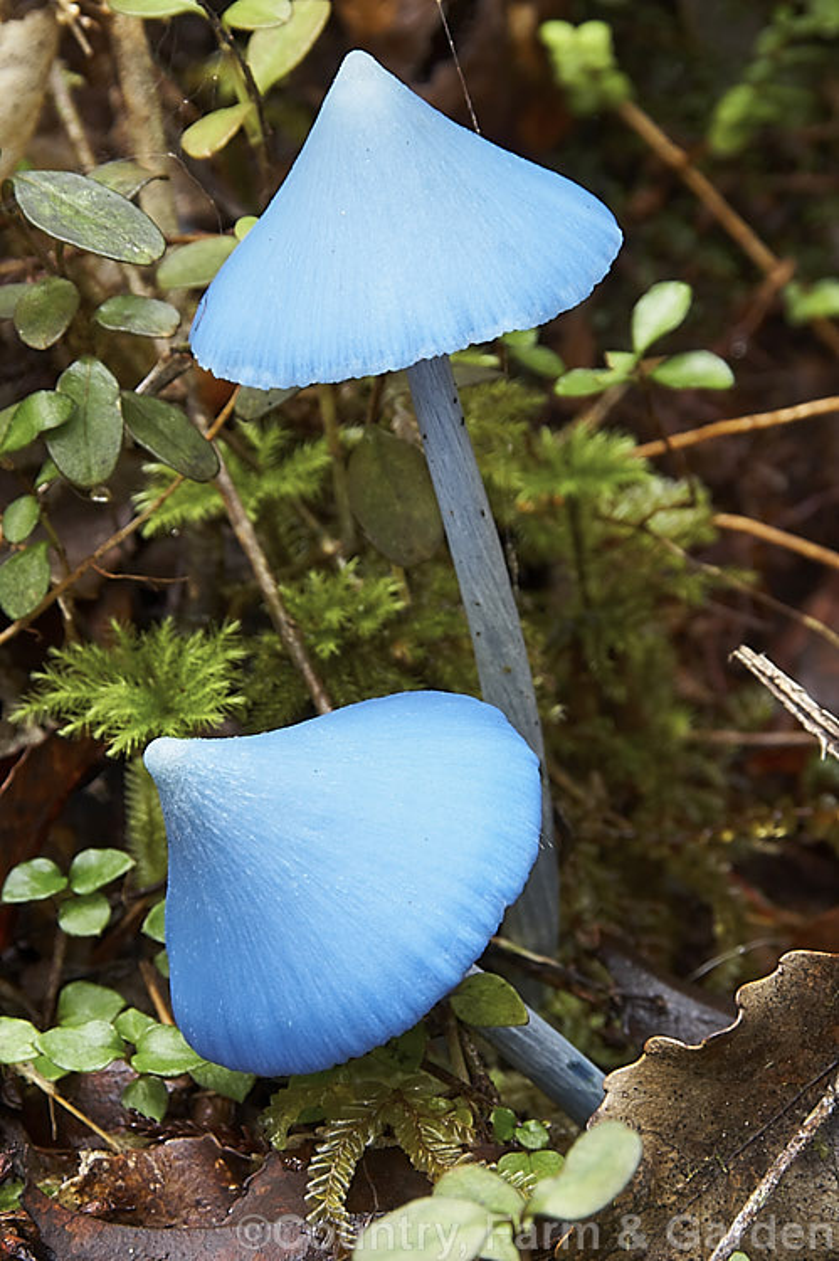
How much is the width of the blue mushroom at (412, 300), in millimeters?
=> About 29 mm across.
Teleop here, how wide is the small round green leaf at (88, 216) so I can set the jaws, in millimeters?
=> That'd be about 5 mm.
In the real world, how wide is the mushroom stem at (488, 612), in millimeters?
=> Somewhere near 4 mm.
The small round green leaf at (88, 216) is bigger or the mushroom stem at (488, 612) is bigger?
=> The mushroom stem is larger.
Estimate the physical length of the blue mushroom at (412, 300) from the picture. Measure in millimeters.
=> 64 mm or so.
